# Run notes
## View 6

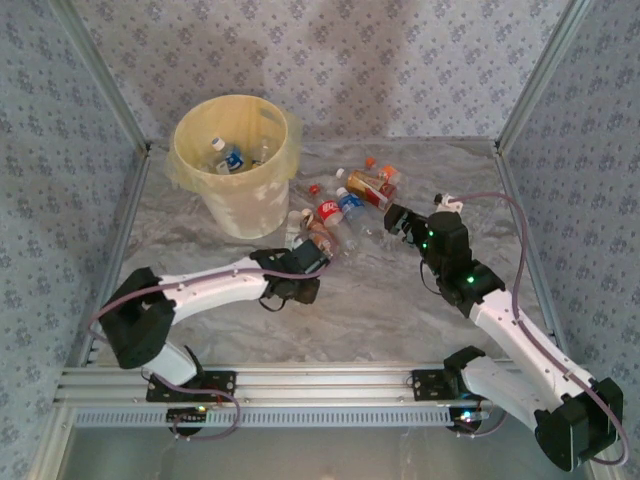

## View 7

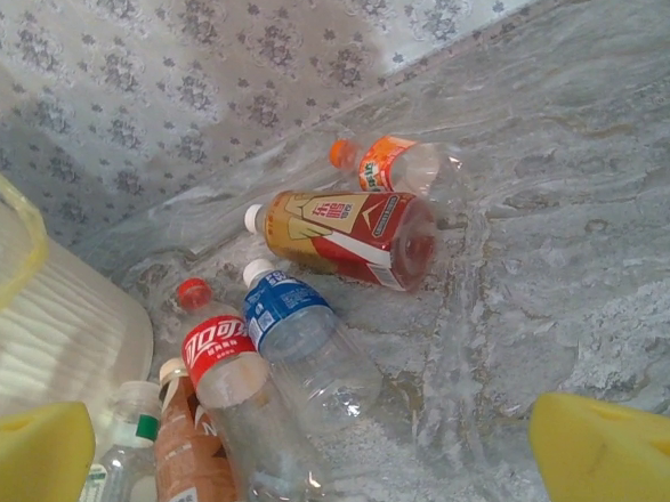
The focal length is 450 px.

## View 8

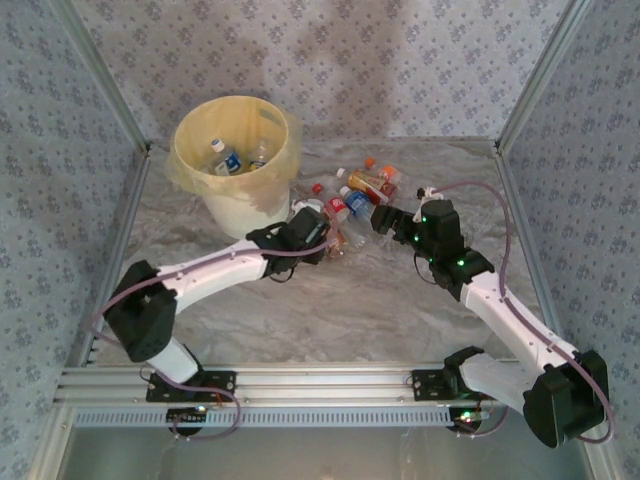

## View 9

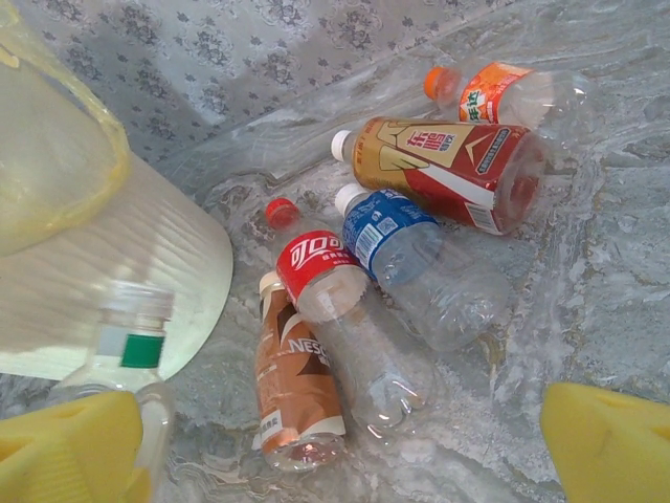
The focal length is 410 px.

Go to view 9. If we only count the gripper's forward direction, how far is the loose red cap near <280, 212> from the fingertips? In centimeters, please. Something like 29.6 cm.
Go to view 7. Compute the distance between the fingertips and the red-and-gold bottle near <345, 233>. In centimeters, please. That's about 25.5 cm.
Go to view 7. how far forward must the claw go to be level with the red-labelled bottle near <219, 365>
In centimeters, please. It's 19.9 cm.
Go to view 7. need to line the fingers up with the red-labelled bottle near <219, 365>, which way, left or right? Left, judging by the image.
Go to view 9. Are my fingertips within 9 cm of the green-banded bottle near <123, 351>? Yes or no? No
